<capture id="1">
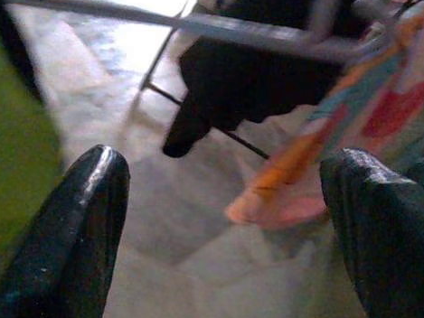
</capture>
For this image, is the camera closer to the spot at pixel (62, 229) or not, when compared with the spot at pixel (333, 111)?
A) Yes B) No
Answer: A
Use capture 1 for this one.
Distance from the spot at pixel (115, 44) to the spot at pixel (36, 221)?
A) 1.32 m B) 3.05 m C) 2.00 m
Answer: A
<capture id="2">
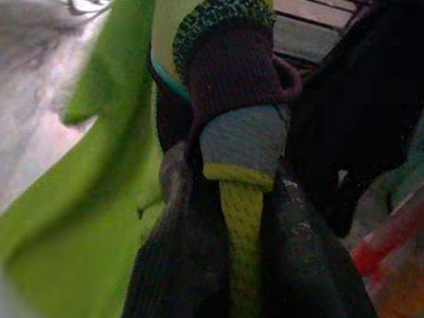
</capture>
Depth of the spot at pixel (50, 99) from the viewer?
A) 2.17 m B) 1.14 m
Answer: B
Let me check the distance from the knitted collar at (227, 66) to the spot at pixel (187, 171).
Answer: 0.02 m.
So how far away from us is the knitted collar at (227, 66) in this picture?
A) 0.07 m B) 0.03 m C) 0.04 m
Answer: A
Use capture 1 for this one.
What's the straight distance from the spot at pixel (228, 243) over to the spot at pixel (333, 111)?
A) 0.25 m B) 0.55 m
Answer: B
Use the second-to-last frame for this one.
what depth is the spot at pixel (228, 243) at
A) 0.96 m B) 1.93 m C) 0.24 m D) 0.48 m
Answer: A
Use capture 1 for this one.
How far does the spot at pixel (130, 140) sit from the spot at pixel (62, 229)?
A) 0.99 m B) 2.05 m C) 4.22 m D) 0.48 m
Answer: A
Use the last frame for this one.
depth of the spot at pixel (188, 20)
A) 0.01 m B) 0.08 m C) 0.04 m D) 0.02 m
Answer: B
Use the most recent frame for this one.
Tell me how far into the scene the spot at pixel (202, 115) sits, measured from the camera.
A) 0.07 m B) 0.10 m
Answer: A
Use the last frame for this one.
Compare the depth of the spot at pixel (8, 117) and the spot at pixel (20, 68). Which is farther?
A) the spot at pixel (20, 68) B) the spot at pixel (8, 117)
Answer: A
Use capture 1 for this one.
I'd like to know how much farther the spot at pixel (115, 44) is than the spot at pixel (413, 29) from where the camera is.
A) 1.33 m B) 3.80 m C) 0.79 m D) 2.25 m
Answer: C
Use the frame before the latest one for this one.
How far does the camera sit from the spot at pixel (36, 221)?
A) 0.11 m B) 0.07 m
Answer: B
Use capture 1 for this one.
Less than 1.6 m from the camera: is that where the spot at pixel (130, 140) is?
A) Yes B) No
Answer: A
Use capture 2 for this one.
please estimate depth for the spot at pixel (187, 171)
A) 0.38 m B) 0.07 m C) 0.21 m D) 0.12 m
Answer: B
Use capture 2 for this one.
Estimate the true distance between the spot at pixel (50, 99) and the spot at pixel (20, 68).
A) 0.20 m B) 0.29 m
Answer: A
